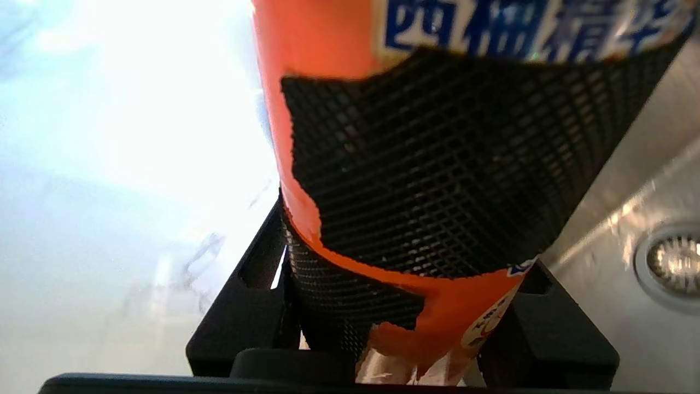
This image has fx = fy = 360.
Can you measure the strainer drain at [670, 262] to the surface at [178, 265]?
about 69cm
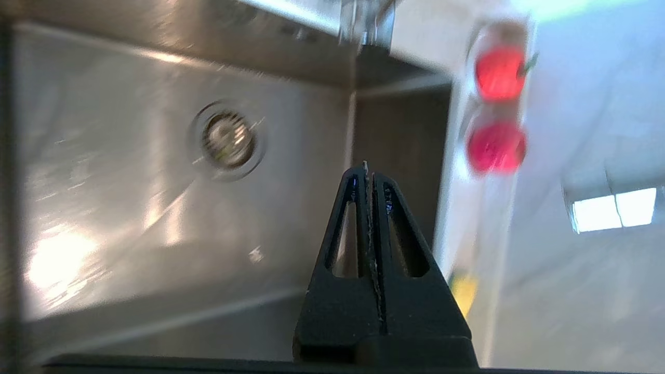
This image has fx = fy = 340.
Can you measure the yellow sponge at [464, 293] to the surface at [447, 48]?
about 38cm
